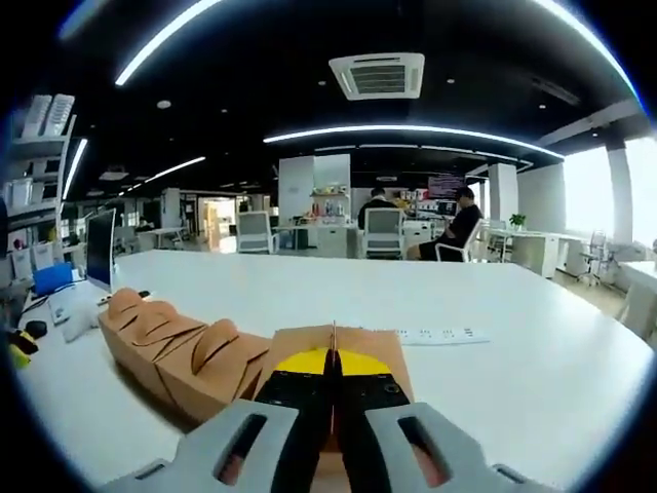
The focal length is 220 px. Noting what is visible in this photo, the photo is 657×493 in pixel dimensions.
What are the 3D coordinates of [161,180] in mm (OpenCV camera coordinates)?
(-4292, -1710, 4034)

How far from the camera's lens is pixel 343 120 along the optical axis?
316.7 centimetres

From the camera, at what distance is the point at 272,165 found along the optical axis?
188.74 inches

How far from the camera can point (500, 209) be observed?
423.5 cm

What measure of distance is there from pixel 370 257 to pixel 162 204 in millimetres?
5094

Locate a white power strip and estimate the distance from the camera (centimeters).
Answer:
[431,335], 32.3 centimeters

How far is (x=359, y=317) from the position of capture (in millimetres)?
411

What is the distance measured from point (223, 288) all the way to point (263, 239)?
2.095 m

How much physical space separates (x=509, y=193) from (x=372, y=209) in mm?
4631

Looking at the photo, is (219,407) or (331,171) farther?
(331,171)

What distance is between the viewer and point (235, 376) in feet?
0.441

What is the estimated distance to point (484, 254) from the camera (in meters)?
3.629

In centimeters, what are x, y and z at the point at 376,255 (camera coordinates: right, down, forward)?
(51.8, 8.5, 249.4)

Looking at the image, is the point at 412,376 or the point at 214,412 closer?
the point at 214,412

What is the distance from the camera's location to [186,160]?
3.855 meters

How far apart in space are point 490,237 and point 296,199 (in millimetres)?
4246

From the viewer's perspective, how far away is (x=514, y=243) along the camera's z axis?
2.976 metres

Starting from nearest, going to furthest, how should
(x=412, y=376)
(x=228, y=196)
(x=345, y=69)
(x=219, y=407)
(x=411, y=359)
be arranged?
(x=219, y=407)
(x=412, y=376)
(x=411, y=359)
(x=345, y=69)
(x=228, y=196)
